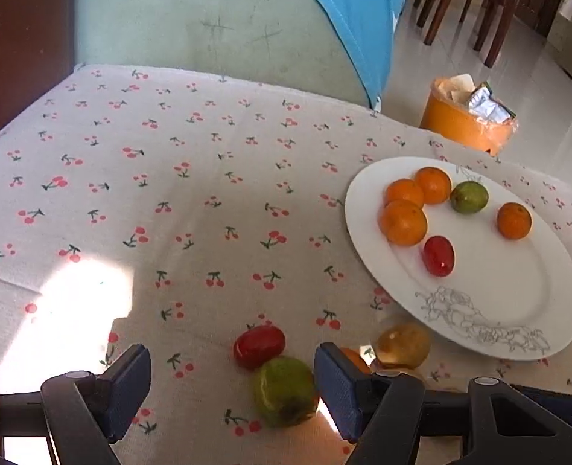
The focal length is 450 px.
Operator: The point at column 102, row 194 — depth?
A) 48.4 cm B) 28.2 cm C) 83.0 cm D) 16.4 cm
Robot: B
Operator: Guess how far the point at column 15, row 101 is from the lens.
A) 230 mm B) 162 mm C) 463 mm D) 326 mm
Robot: D
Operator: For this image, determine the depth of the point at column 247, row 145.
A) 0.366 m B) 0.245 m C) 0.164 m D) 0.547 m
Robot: A
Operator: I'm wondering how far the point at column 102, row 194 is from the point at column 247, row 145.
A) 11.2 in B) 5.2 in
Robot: B
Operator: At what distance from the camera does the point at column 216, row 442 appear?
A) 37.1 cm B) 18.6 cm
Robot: B
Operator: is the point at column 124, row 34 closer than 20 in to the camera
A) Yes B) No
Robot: A
